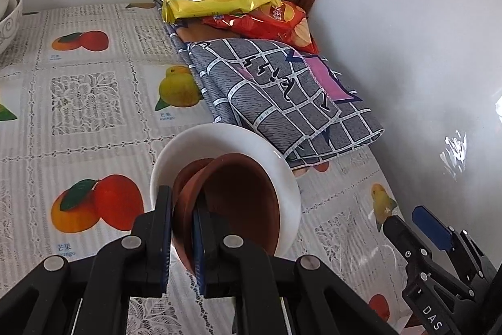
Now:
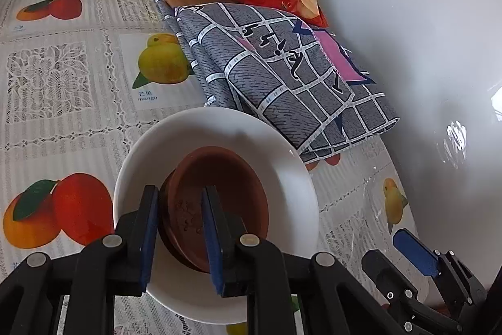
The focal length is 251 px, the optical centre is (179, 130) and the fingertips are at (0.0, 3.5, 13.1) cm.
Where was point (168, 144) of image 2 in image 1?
[185, 152]
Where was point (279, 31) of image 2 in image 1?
[273, 61]
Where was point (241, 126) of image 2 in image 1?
[242, 138]
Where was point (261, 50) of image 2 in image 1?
[258, 78]
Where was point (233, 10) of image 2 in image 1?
[235, 45]
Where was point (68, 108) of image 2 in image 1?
[104, 125]
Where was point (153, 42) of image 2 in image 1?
[170, 72]
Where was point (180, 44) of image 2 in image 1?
[192, 74]
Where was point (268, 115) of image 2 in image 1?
[261, 129]
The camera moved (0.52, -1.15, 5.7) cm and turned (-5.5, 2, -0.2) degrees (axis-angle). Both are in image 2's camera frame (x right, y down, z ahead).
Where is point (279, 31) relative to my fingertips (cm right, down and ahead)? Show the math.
In image 1: (273, 61)
Lens distortion: too large to triangulate
Estimated depth ≈ 25.1 cm
Right of the camera ≈ 11.2 cm
Down from the camera ≈ -11.1 cm
From the fingertips = (right, down, depth) - fingertips = (11.2, -11.1, 25.1) - (0.0, 3.5, 13.1) = (11.2, -14.6, 12.0) cm
Between the fingers? no
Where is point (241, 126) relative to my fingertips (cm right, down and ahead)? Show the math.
In image 1: (242, 138)
Lens distortion: small
Corrected for the turn = (242, 138) rotated by (5.5, -2, 0.2) degrees = (233, 114)
Disparity in y = 114 - 126 = -12 px
Pixels from centre = 114 - 130 = -16 px
Depth = (focal length × move down - pixels from centre × move ahead) / disparity = (251 × (-1.15) - (-16) × 5.7) / (-12) = (-288.65 - (-91.2)) / (-12) = -197.45 / (-12) = 16.5 cm
Right of the camera = (x - centre x) × depth / focal length = (241 - 179) × 16.5 / 251 = 4.1 cm
Down from the camera = (y - centre y) × depth / focal length = (126 - 130) × 16.5 / 251 = -0.3 cm
From the fingertips = (right, down, depth) - fingertips = (4.1, -0.3, 16.5) - (0.0, 3.5, 13.1) = (4.1, -3.8, 3.4) cm
Between the fingers? no
